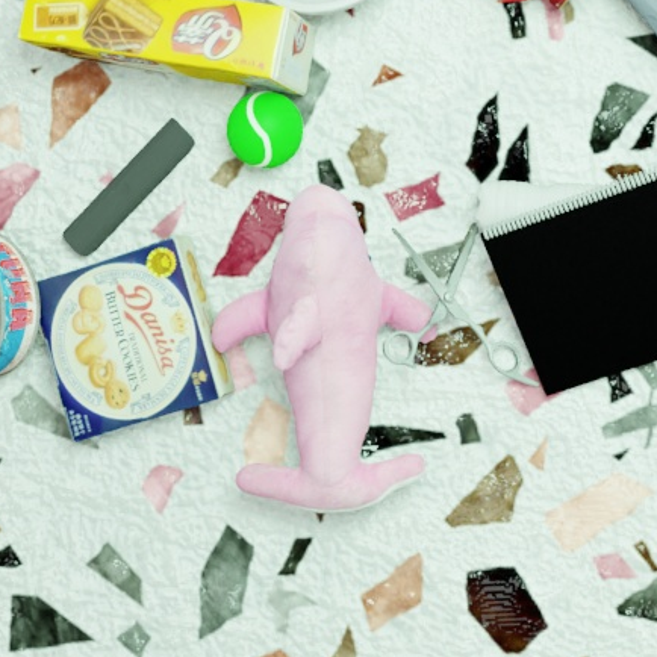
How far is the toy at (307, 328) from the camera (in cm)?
110.5
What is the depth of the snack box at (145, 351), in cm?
119.5
